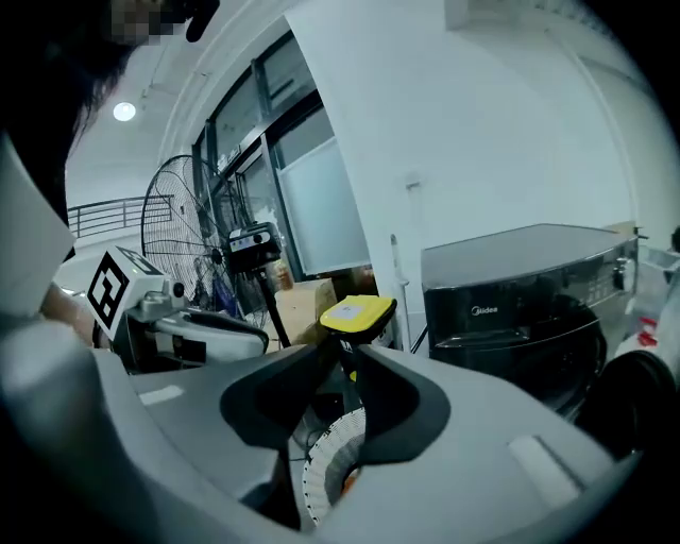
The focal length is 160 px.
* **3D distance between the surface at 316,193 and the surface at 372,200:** 73.9 cm
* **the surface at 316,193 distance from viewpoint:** 147.7 cm
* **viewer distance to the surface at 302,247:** 170.8 cm
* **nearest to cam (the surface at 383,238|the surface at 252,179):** the surface at 383,238
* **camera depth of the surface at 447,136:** 64.4 cm
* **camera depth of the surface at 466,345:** 23.6 cm
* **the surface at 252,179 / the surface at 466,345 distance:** 248.5 cm
